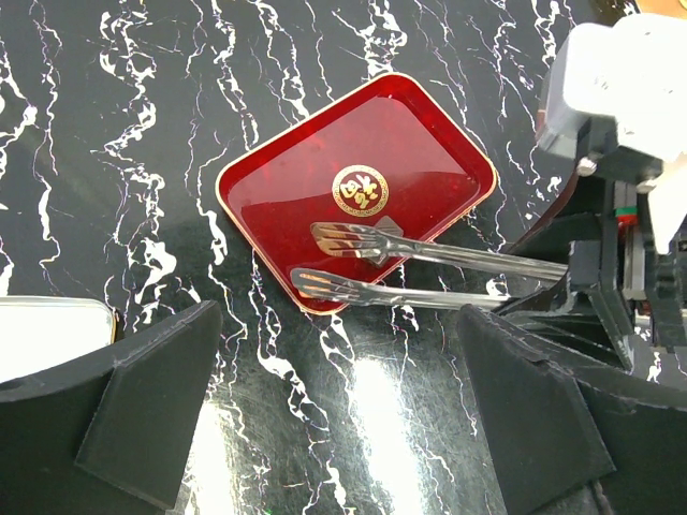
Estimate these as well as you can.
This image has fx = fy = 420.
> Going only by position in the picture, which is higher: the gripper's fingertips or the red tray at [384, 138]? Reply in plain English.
The red tray at [384, 138] is higher in the picture.
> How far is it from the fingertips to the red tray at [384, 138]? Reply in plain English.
Measured from the fingertips, the red tray is 0.319 metres away.
